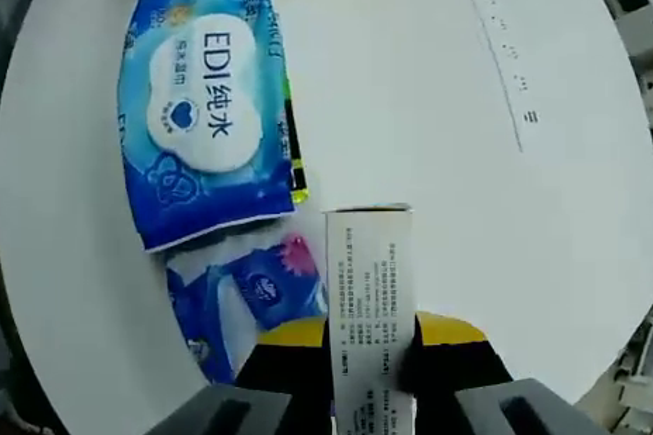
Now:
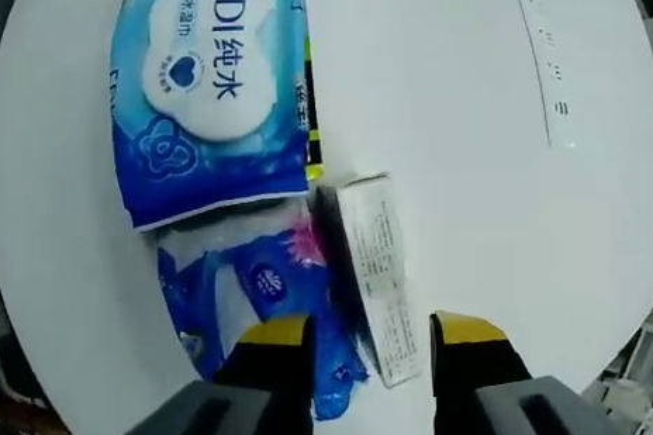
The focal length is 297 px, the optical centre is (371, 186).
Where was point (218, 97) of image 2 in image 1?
[213, 136]
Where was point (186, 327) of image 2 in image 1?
[193, 335]
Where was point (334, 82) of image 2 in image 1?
[312, 116]
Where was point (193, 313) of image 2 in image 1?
[200, 322]
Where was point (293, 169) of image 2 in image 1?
[280, 194]
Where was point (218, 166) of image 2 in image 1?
[216, 194]
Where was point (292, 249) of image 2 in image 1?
[283, 260]
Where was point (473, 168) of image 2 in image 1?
[446, 182]
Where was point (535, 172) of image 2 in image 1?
[508, 180]
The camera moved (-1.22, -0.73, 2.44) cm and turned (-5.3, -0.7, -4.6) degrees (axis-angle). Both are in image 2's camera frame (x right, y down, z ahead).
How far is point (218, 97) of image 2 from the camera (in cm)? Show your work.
In image 1: (213, 136)
Lens distortion: too large to triangulate
Depth ≈ 12.8 cm
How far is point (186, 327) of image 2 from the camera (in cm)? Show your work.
In image 1: (193, 335)
Lens distortion: too large to triangulate
Depth ≈ 11.9 cm
